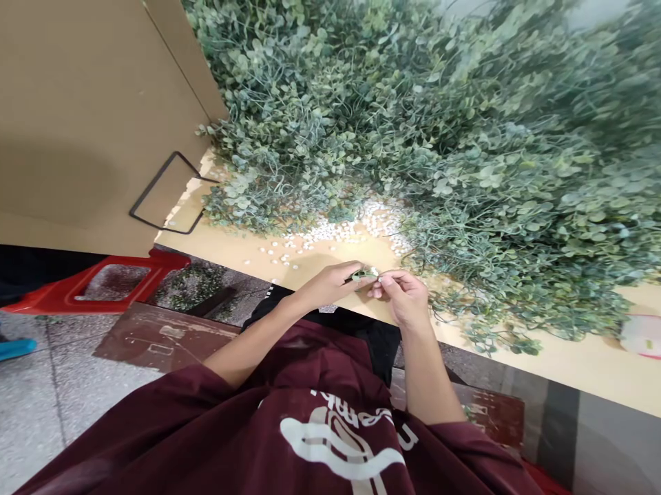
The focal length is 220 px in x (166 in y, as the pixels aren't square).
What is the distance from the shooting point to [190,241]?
37.8 centimetres

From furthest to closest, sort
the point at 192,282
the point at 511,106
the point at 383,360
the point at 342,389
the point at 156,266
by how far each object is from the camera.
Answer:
the point at 192,282 → the point at 156,266 → the point at 383,360 → the point at 342,389 → the point at 511,106

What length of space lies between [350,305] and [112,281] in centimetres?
132.2

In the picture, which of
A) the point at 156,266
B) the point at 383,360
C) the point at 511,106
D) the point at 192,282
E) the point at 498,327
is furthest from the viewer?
the point at 192,282

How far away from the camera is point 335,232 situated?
0.41m

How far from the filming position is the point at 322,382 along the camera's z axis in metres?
0.37

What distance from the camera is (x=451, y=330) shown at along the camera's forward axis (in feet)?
1.31

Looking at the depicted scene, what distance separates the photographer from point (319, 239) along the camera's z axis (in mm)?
405

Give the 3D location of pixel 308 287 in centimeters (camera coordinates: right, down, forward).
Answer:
(-3.4, 8.1, 33.3)

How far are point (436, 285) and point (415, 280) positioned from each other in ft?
0.36

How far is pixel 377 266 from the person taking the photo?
41.1 centimetres

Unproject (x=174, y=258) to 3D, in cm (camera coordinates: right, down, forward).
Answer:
(-73.5, 7.2, 100.4)

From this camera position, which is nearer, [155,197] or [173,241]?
[155,197]

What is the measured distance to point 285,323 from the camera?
12.77 inches

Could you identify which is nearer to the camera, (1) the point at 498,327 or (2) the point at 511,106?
(2) the point at 511,106

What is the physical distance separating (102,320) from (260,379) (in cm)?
119.4

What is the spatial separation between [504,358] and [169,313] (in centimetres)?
74.7

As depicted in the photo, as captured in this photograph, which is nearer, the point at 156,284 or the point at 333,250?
the point at 333,250

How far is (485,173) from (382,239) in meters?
0.20

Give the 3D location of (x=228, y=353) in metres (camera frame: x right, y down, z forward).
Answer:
(-0.151, 0.208, 0.316)

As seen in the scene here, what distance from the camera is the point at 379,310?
38.8 centimetres

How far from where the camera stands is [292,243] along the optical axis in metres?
0.40

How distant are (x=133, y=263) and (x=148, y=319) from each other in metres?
0.48
